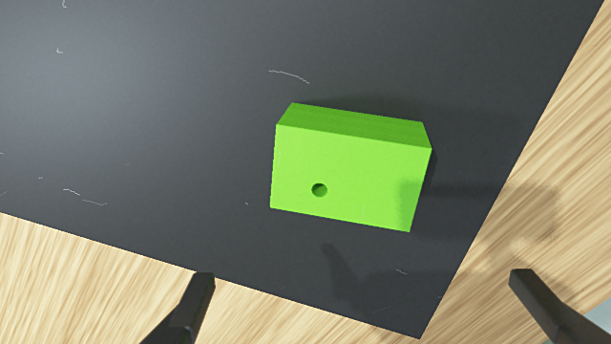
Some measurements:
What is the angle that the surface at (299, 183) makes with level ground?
Roughly 0°.

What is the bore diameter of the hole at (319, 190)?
Roughly 1 centimetre.

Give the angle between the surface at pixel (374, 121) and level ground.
Roughly 90°.

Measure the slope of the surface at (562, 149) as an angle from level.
Roughly 0°.

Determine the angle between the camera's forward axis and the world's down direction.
Roughly 27°.

